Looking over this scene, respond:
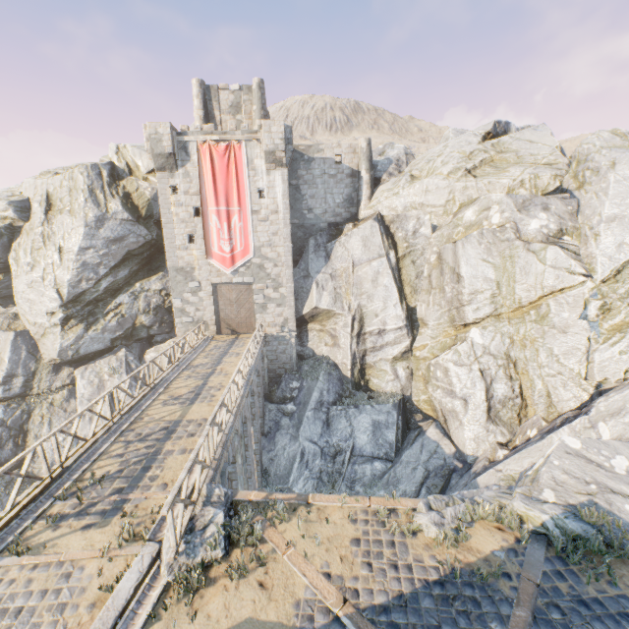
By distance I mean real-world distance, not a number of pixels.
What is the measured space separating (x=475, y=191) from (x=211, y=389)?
2011 cm

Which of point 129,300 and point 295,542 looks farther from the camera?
point 129,300

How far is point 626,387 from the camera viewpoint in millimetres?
11023

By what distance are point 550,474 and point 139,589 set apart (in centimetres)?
904

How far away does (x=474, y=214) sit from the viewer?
19.5 metres

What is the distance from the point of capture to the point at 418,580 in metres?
5.67

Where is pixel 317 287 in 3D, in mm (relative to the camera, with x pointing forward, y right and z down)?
(24125, 264, -2073)

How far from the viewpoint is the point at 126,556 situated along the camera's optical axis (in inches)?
249

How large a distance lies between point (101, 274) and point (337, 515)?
23354mm

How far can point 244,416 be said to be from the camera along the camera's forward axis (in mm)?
14930

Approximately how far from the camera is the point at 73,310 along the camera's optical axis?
73.7 feet

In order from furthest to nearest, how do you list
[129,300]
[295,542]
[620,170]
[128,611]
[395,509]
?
1. [129,300]
2. [620,170]
3. [395,509]
4. [295,542]
5. [128,611]

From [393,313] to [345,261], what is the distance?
18.5ft

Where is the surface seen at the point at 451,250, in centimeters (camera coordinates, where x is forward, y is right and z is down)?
(1959, 854, -401)

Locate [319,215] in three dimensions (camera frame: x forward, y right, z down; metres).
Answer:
(25.77, 0.44, -8.09)

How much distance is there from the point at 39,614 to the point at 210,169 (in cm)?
2217

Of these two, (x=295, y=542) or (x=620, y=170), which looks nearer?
(x=295, y=542)

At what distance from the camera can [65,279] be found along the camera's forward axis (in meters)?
21.8

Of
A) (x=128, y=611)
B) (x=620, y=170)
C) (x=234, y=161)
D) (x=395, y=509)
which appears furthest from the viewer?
(x=234, y=161)

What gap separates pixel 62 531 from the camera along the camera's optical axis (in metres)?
6.89

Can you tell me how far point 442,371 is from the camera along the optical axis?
1806 centimetres

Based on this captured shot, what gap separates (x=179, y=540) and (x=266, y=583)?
193 cm

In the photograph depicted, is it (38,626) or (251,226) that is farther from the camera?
(251,226)
